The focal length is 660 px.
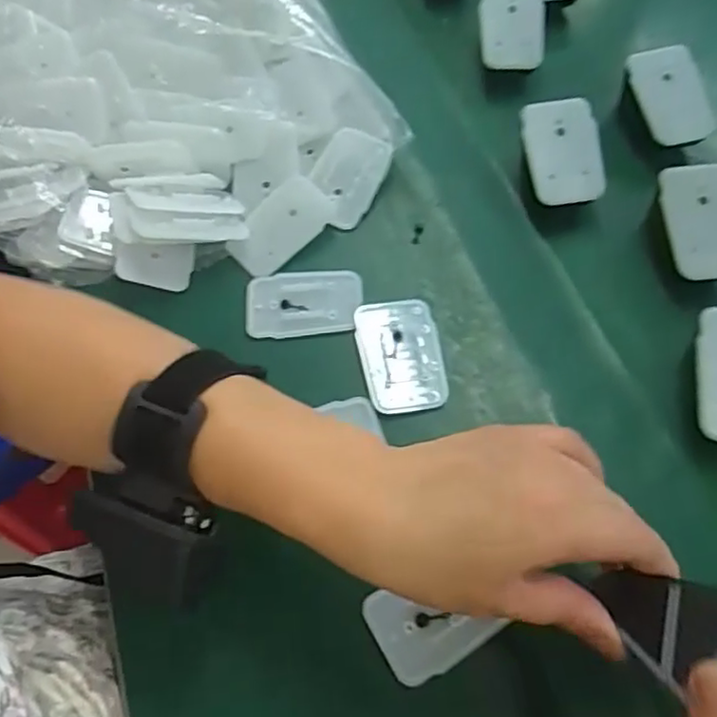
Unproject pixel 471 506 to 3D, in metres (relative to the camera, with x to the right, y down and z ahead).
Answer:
(0.040, 0.052, 0.234)

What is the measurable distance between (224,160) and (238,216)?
0.044 meters

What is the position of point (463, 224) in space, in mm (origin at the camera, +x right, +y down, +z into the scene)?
(67, -85, 415)

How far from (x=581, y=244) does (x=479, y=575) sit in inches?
9.88

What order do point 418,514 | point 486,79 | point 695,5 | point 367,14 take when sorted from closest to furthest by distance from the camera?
point 418,514 → point 486,79 → point 367,14 → point 695,5

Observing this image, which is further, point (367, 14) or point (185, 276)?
point (367, 14)

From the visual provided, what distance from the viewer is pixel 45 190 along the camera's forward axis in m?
0.397

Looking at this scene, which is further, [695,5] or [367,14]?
[695,5]

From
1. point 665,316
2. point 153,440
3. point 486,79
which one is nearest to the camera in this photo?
point 153,440

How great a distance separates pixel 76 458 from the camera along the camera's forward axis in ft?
0.944

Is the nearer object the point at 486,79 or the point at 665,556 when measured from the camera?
the point at 665,556

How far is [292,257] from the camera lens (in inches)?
16.10

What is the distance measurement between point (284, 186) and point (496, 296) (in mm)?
154

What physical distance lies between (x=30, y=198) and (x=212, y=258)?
0.377 ft

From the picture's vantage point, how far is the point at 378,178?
16.78 inches

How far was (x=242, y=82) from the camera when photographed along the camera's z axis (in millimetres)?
437

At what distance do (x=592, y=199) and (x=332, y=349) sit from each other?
0.607ft

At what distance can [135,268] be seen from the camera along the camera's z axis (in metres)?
0.402

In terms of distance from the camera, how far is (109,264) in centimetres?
40.7

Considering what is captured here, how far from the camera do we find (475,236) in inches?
16.14

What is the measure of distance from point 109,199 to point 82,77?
83 mm

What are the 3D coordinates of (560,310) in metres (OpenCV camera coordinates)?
(0.120, -0.029, 0.390)

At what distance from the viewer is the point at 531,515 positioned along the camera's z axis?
0.752 ft
